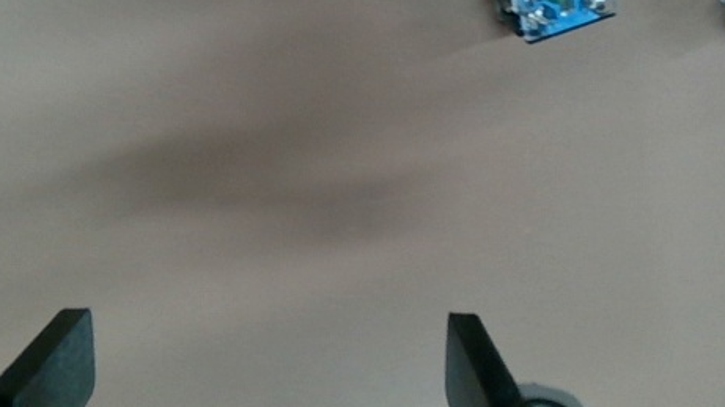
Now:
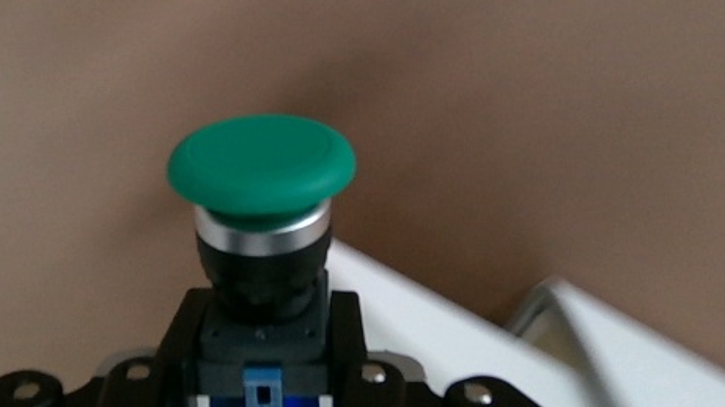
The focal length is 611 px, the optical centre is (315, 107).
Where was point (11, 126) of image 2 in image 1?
out of view
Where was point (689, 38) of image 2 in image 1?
[147, 390]
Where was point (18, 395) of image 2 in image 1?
on the gripper
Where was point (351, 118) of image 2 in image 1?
out of view
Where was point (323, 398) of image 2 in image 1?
moved
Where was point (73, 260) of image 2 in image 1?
out of view
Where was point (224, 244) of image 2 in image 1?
moved
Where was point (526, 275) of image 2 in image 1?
out of view
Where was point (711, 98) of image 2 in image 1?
out of view
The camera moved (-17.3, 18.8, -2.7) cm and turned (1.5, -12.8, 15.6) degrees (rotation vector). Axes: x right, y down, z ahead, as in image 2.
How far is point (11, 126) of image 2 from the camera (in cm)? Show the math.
Same point in image 1: out of view, so can't triangulate
Depth ≈ 36.0 cm
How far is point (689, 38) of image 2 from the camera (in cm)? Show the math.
Same point in image 1: (147, 390)
Lens distortion: small
With the camera's turn undone = (147, 390) rotated by (-1.5, 12.8, -15.6) degrees = (367, 419)
Disparity in y = 419 - 38 = 381 px
Pixels from centre = 419 - 107 = 312 px
Depth = (focal length × move down - pixels from centre × move ahead) / disparity = (611 × 18.8 - 312 × (-2.7)) / 381 = (11486.8 - (-842.4)) / 381 = 12329.2 / 381 = 32.4 cm
